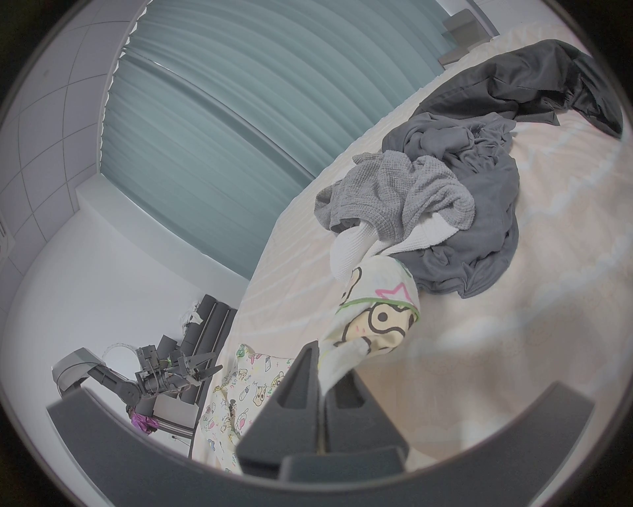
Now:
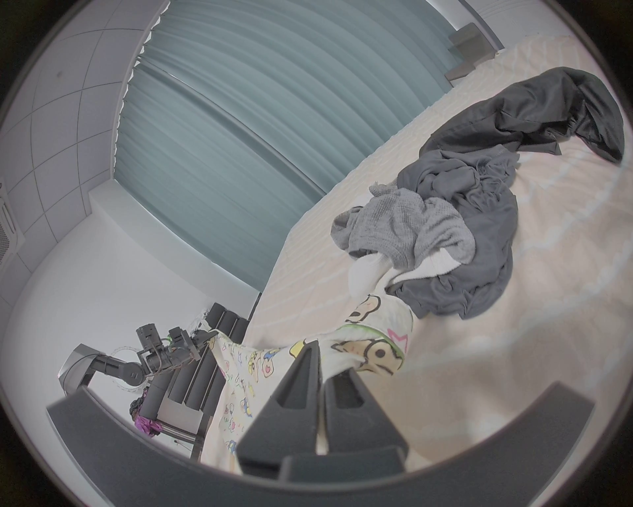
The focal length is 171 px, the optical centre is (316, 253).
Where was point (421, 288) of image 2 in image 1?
[411, 263]
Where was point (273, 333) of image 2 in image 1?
[257, 321]
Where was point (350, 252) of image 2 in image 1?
[332, 227]
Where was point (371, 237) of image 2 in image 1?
[352, 205]
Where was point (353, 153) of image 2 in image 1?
[343, 138]
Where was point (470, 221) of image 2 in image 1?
[467, 182]
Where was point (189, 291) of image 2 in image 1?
[179, 284]
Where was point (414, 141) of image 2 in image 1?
[404, 119]
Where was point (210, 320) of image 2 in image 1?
[201, 312]
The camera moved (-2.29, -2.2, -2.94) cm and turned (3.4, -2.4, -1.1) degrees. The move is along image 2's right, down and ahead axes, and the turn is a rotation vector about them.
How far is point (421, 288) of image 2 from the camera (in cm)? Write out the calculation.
Same point in image 1: (411, 263)
Lens distortion: too large to triangulate
Depth: about 19.0 cm
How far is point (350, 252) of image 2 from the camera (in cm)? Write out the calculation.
Same point in image 1: (332, 227)
Lens distortion: small
Without the rotation = (332, 227) rotated by (-3.4, 2.4, 1.1) degrees = (340, 238)
Shift in y = 238 - 252 = -14 px
Pixels from centre = 238 - 253 = -15 px
Depth = (focal length * move down - pixels from centre * move ahead) / shift = (171 * (-2.2) - (-15) * (-2.94)) / (-14) = (-376.2 - 44.1) / (-14) = -420.3 / (-14) = 30.0 cm
